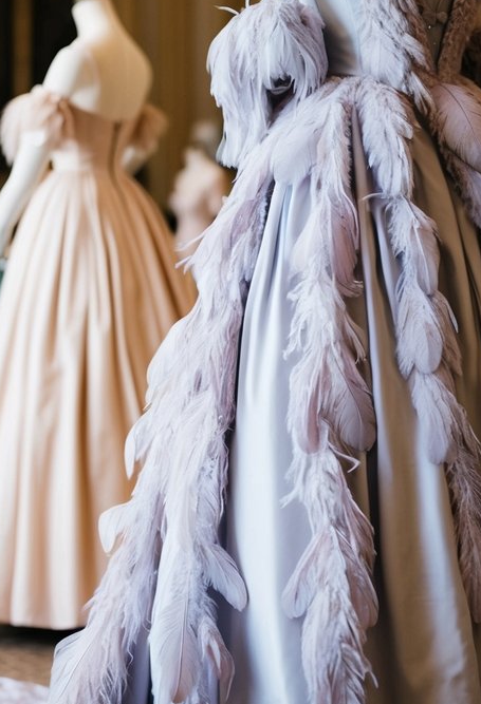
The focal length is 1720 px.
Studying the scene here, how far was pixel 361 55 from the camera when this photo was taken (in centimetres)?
260

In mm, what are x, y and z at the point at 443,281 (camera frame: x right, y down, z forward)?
(301, -105, 2552)

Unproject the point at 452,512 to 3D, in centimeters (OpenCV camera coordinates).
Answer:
(30, 22, 243)

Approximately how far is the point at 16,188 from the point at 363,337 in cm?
181

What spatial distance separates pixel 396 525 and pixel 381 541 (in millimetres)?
33

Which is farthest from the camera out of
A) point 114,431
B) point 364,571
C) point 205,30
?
point 205,30

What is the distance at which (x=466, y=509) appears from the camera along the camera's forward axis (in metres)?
2.42

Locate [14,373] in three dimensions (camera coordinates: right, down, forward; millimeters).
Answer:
(-546, 51, 4144)

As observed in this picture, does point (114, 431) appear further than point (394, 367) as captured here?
Yes

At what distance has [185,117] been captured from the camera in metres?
11.2

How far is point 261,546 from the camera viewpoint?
243 cm

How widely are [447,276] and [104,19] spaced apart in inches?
76.1

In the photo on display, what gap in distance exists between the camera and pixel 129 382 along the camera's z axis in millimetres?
4136

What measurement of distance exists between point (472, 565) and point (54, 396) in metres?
1.88

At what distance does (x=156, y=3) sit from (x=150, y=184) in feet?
4.04

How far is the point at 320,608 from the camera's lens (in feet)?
7.66

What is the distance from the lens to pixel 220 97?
8.60 feet

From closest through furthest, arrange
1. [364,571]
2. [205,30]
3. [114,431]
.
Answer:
[364,571]
[114,431]
[205,30]

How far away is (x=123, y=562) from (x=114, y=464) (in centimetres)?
147

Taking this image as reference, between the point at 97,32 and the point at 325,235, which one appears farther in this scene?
the point at 97,32

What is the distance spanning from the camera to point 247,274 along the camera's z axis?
256 cm

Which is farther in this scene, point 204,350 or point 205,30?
point 205,30

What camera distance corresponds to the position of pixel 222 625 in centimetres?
246
